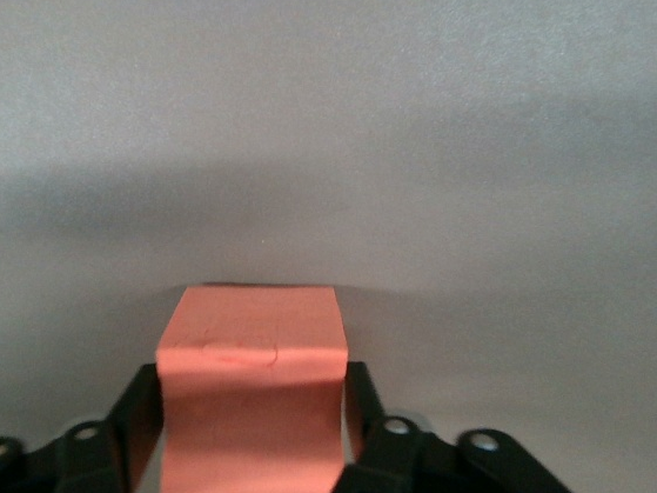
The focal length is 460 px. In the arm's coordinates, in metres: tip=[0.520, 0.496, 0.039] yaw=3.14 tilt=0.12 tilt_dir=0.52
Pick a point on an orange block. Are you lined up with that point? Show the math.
Orange block: at (253, 402)
Where the gripper would land: (253, 380)
Error right in the image ≈ 0.003 m
Error up in the image ≈ 0.004 m
Image right, in the arm's axes = (cos(yaw), sin(yaw)) = (cos(3.14), sin(3.14)) = (-1.000, 0.002)
Image up, in the arm's axes = (-sin(yaw), cos(yaw)) = (-0.002, -1.000)
Move = error right * image right + error up * image up = 0.003 * (-1.000, 0.002) + 0.004 * (-0.002, -1.000) = (-0.003, -0.004) m
Target = tip + move = (0.520, 0.496) + (-0.003, -0.004) = (0.517, 0.492) m
Length of the move = sqrt((-0.003)^2 + (-0.004)^2) = 0.005 m
Lined up (within 0.02 m)? 0.005 < 0.02, so yes
